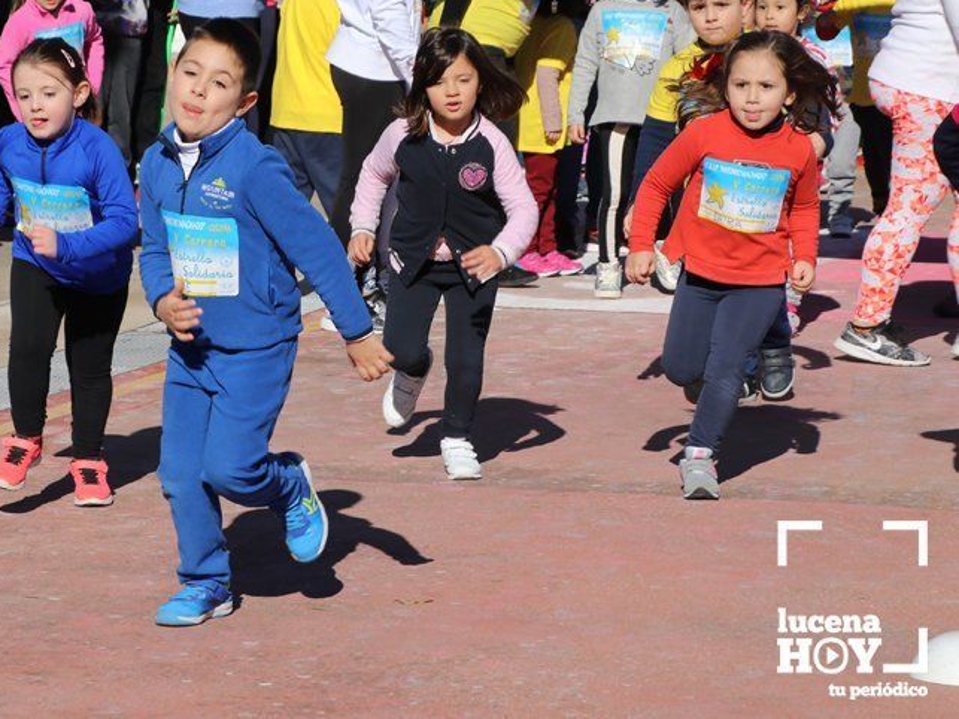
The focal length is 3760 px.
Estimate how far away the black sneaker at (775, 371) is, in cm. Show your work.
Edge pixels: (778, 348), (775, 400)
True size across the line of sight ≈ 21.1 cm
Size in pixels = √((778 - 775)² + (400 - 348)²) = 52 px
Depth = focal length · true size / size in pixels = 3760 · 21.1 / 52 = 1525.7 cm
